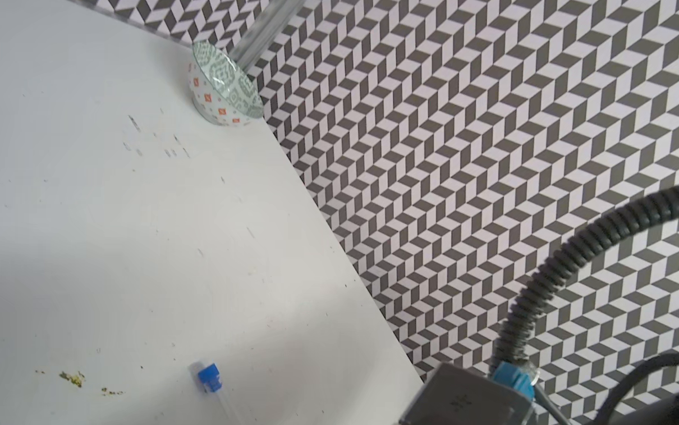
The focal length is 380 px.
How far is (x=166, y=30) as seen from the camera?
585 millimetres

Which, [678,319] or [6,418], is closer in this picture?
[6,418]

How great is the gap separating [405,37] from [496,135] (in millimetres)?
213

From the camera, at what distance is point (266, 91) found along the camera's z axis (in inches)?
29.70

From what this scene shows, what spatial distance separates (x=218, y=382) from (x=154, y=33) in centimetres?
50.0

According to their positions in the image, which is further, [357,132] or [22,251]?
[357,132]

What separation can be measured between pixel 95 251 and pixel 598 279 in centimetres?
69.7

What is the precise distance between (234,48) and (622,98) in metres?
0.633

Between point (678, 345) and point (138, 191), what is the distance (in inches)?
30.74

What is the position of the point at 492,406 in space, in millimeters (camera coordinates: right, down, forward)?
(43, 51, 104)

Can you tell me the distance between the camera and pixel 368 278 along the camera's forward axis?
0.724m

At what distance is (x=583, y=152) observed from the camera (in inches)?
24.06

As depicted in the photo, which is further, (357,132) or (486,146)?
(357,132)

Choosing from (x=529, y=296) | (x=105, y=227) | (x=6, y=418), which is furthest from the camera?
(x=105, y=227)

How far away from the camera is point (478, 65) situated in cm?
64.3

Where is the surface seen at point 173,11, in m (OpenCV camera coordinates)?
(-0.248, -0.277, 0.572)

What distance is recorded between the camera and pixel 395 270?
709mm

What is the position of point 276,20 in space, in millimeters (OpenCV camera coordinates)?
(-119, -327, 725)

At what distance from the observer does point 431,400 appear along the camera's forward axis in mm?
113

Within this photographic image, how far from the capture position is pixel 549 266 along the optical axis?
0.138 metres

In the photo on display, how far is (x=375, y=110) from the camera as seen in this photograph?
0.698 metres

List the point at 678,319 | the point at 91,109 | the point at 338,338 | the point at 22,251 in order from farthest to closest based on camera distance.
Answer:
1. the point at 678,319
2. the point at 338,338
3. the point at 91,109
4. the point at 22,251

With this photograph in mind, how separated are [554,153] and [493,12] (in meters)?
0.223
